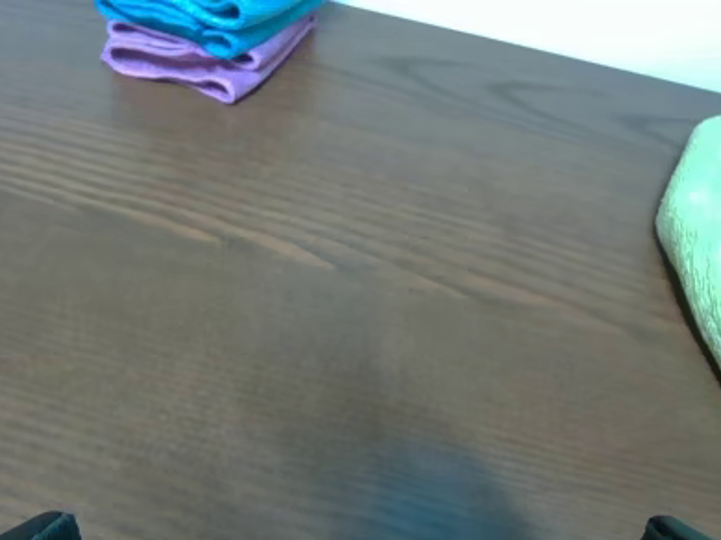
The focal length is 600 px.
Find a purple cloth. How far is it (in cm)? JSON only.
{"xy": [146, 54], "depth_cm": 40.6}
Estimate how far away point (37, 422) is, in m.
0.237
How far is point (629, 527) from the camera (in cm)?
24.6
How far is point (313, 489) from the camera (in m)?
0.236
